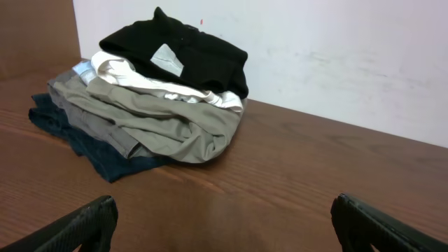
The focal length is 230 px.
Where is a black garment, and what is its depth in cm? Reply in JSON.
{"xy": [212, 59], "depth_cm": 39.1}
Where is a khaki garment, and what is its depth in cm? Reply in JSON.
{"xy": [184, 130], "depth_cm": 30.9}
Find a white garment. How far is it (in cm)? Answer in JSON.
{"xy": [114, 69], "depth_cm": 34.2}
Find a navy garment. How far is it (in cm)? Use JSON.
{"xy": [113, 165], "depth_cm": 30.6}
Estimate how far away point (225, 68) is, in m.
0.385
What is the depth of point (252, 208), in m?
0.308
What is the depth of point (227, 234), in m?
0.269
